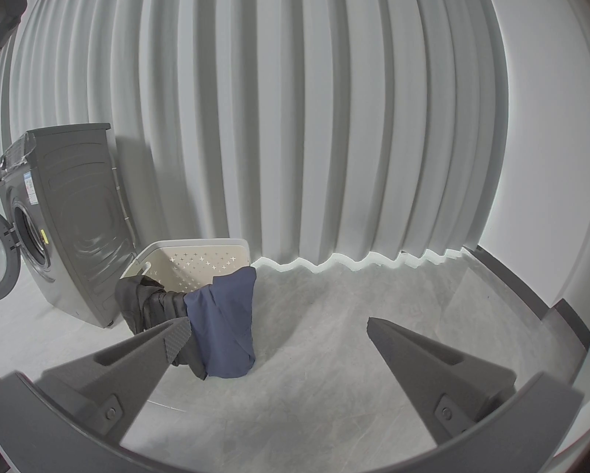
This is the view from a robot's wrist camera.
Which one is closer up, the spot at (209, 100) or the spot at (159, 301)?
The spot at (159, 301), I think.
What distance is the spot at (143, 252) from the camera at?
It's about 537 millimeters away.
Need depth of the spot at (134, 307) from the camera.
About 375 millimeters from the camera.
What's the depth to the spot at (187, 173)?
859 millimeters from the camera.
How far away does the spot at (359, 222) sit from the point where this was shot?
About 1013 millimeters from the camera.
The spot at (209, 100) is how far from the spot at (187, 173)?
They're about 387 millimeters apart.
Work out how far the spot at (362, 270) is from the spot at (159, 301).
Roughly 1006 millimeters.
